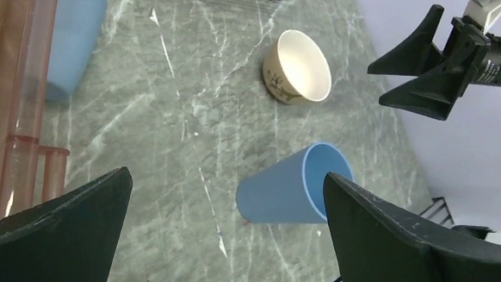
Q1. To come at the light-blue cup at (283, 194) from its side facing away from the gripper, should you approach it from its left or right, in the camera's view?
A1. right

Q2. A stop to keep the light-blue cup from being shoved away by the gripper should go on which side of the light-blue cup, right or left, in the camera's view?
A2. right

